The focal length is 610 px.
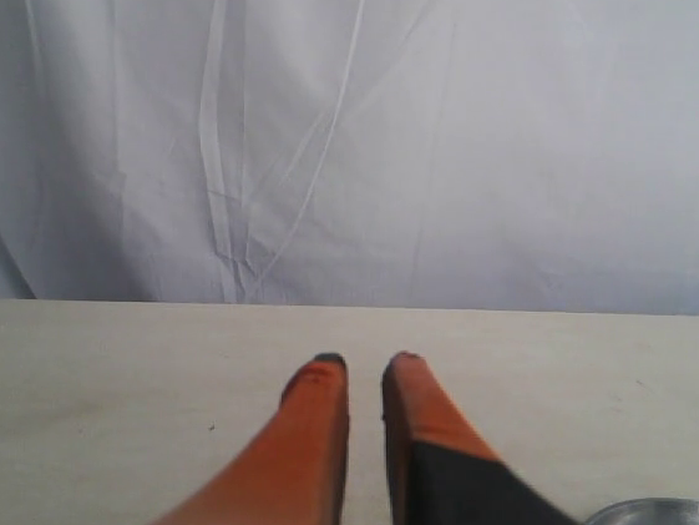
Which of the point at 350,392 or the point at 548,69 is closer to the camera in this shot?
the point at 350,392

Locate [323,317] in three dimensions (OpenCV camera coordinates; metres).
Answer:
(-0.024, 0.051, 0.579)

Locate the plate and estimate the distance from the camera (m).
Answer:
(683, 524), 0.354 m

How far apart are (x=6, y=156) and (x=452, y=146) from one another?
41.7 cm

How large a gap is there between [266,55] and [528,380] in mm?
366

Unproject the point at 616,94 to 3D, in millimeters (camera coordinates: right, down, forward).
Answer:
(282, -178, 638)

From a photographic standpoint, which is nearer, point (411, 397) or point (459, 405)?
point (411, 397)

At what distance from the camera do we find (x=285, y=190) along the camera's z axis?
0.607m

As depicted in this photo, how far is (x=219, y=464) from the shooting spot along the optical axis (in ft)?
1.237

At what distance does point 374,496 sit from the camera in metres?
0.368

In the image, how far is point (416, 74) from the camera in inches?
23.02

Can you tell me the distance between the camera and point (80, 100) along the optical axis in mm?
538

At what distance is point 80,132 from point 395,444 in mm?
527

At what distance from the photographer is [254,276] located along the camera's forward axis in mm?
640

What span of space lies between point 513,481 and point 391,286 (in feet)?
1.963

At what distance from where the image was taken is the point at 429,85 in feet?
1.943

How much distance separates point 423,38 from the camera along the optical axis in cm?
57.2

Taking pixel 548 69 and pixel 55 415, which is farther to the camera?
pixel 548 69
